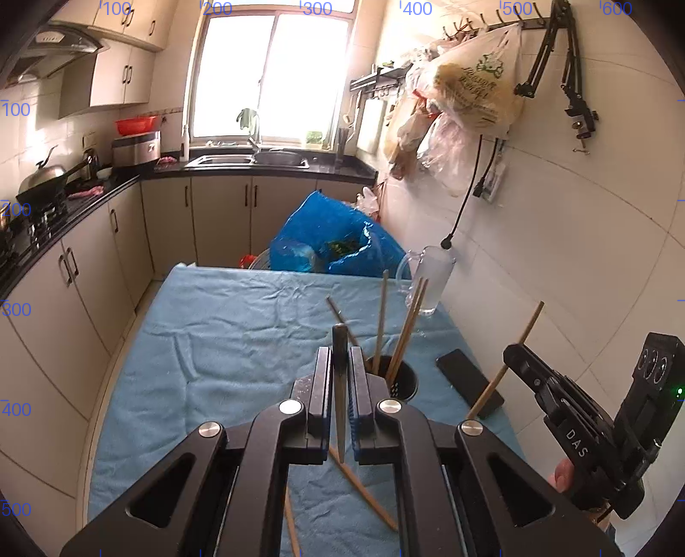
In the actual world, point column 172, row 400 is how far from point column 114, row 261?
117.6 cm
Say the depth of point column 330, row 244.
94.3 cm
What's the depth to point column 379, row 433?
6.9 cm
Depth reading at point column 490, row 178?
59.0 cm
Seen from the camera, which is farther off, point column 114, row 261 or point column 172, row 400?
Point column 114, row 261
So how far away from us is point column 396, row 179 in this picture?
110.3 cm
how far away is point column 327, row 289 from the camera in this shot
62.9 cm
